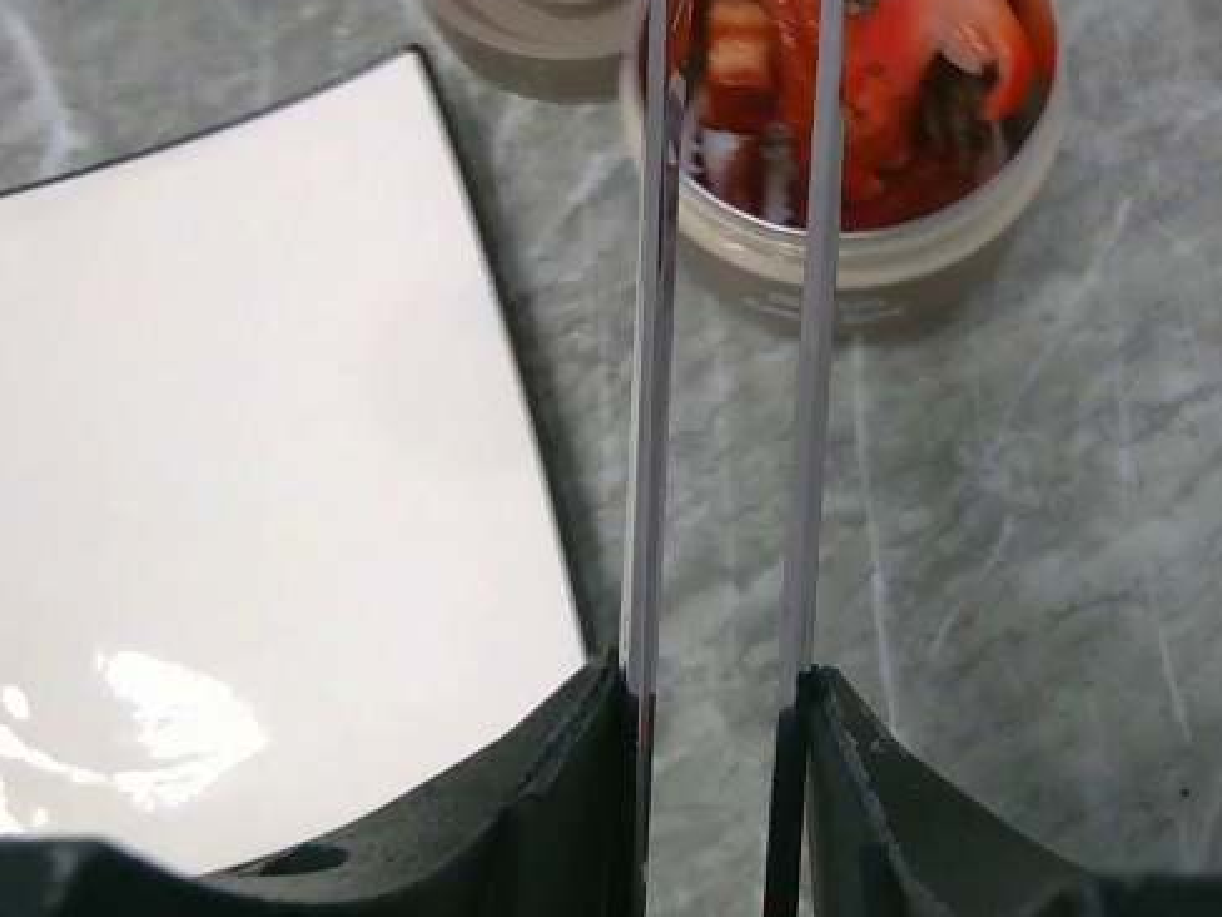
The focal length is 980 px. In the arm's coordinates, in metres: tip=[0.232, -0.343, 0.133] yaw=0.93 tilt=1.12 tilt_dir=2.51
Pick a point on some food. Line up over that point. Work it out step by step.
Food: at (940, 66)
Spot straight below the gripper: (739, 736)
Offset right in the picture ≈ 0.050 m
Offset up in the picture ≈ 0.166 m
Picture right, in the arm's axes = (cos(yaw), sin(yaw)) = (cos(0.93), sin(0.93)) = (0.598, 0.802)
Picture up, in the arm's axes = (-sin(yaw), cos(yaw)) = (-0.802, 0.598)
Move = offset right × picture right + offset up × picture up = 0.050 × (0.598, 0.802) + 0.166 × (-0.802, 0.598) = (-0.103, 0.139) m
Target = tip + move = (0.232, -0.343) + (-0.103, 0.139) = (0.129, -0.204) m
Length of the move = √((-0.103)² + 0.139²) = 0.173 m
Lined up to begin with (within 0.02 m)? 0.173 ≥ 0.02, so no
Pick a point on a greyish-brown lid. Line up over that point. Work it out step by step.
Greyish-brown lid: at (539, 23)
Spot straight below the gripper: (739, 736)
Offset right in the picture ≈ -0.064 m
Offset up in the picture ≈ 0.212 m
Picture right, in the arm's axes = (cos(yaw), sin(yaw)) = (cos(0.93), sin(0.93)) = (0.598, 0.802)
Picture up, in the arm's axes = (-sin(yaw), cos(yaw)) = (-0.802, 0.598)
Move = offset right × picture right + offset up × picture up = -0.064 × (0.598, 0.802) + 0.212 × (-0.802, 0.598) = (-0.208, 0.075) m
Target = tip + move = (0.232, -0.343) + (-0.208, 0.075) = (0.024, -0.268) m
Length of the move = √((-0.208)² + 0.075²) = 0.221 m
Lined up to begin with (within 0.02 m)? 0.221 ≥ 0.02, so no
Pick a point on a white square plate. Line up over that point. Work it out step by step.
White square plate: at (266, 580)
Spot straight below the gripper: (739, 736)
Offset right in the picture ≈ -0.131 m
Offset up in the picture ≈ 0.040 m
Picture right, in the arm's axes = (cos(yaw), sin(yaw)) = (cos(0.93), sin(0.93)) = (0.598, 0.802)
Picture up, in the arm's axes = (-sin(yaw), cos(yaw)) = (-0.802, 0.598)
Move = offset right × picture right + offset up × picture up = -0.131 × (0.598, 0.802) + 0.040 × (-0.802, 0.598) = (-0.110, -0.081) m
Target = tip + move = (0.232, -0.343) + (-0.110, -0.081) = (0.122, -0.424) m
Length of the move = √((-0.110)² + (-0.081)²) = 0.137 m
Lined up to begin with (within 0.02 m)? 0.137 ≥ 0.02, so no
